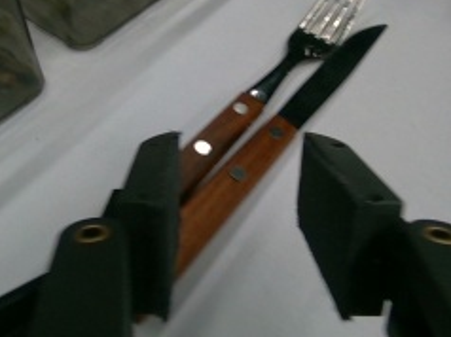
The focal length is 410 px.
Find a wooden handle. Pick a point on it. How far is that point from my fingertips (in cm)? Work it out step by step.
Where the fingertips would meet: at (239, 167), depth ≈ 11.4 cm
Wooden handle: at (215, 201), depth ≈ 14.6 cm
Forward = object depth − fingertip depth = 14.6 − 11.4 = 3.2 cm
Right of the fingertips ≈ -0.6 cm
Down from the fingertips ≈ 1.4 cm
Distance = √(forward² + right² + down²) = √(3.2² + (-0.6)² + 1.4²) = 3.5 cm
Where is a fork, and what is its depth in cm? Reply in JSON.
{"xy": [326, 23], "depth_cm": 22.7}
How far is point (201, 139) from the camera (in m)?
0.164
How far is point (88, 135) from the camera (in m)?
0.174
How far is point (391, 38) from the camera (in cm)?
22.8
